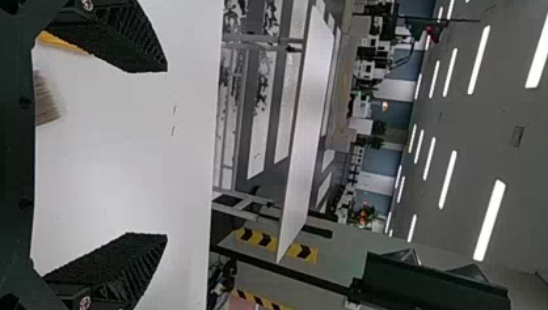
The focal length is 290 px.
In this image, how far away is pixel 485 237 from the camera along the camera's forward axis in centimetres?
363.2

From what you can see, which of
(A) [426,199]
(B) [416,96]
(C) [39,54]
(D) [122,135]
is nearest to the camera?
(C) [39,54]

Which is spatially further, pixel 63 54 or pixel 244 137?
pixel 244 137

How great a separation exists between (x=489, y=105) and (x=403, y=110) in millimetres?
6649

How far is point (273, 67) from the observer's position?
111.26 inches

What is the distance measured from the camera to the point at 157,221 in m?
0.502

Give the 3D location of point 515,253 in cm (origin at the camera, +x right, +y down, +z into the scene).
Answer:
(253.1, 103.1, 296.9)

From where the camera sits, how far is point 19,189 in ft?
0.368

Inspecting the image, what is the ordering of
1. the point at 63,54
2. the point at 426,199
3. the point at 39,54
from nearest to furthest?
the point at 39,54 < the point at 63,54 < the point at 426,199

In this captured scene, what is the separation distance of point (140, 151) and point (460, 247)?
17.142 feet

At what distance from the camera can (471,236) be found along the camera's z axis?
4.130 metres

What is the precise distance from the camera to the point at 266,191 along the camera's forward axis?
3311mm

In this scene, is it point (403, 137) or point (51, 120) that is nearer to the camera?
point (51, 120)

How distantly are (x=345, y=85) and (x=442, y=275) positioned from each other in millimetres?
5788

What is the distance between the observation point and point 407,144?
10.785m

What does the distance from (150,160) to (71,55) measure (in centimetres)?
18.9

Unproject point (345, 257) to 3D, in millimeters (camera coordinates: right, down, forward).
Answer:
(649, 932, 2590)

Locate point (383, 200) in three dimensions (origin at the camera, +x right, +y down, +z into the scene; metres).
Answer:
(4.364, 1.833, 11.357)

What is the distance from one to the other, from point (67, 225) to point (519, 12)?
18.653 ft

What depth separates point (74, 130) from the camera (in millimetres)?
331

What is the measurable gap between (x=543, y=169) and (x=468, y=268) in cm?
183.0

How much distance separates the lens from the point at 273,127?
3.143m

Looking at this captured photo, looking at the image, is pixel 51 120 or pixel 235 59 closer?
pixel 51 120
